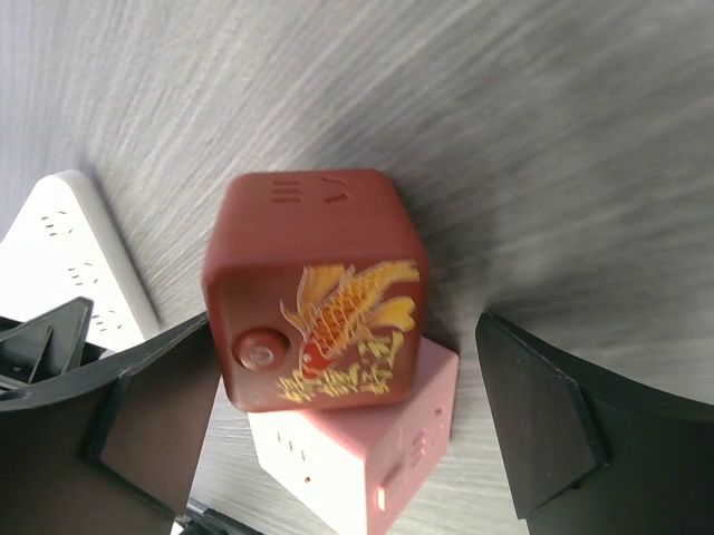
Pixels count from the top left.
If you push the white adapter at [63, 253] sideways from its left side, as seen from the camera, does it move toward the gripper or away from the gripper? Format: JSON
Answer:
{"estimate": "toward the gripper"}
To keep a tool well away from the white adapter at [63, 253], on which side of the pink cube at [355, 465] should it wait, right or left in the image? Format: JSON
Answer:
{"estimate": "right"}
A horizontal line sweeps down the photo from the top edge. Which of the pink cube at [355, 465] or the white adapter at [63, 253] does it touch first? Format: JSON
Answer:
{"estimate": "the white adapter"}
Switching sharp focus from the pink cube at [355, 465] to the white adapter at [63, 253], should the focus distance move farther or nearer? Format: JSON
Answer:
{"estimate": "farther"}
To focus on the pink cube at [355, 465] instead of the white adapter at [63, 253], should a photographer set the lens farther or nearer? Format: JSON
Answer:
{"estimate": "nearer"}
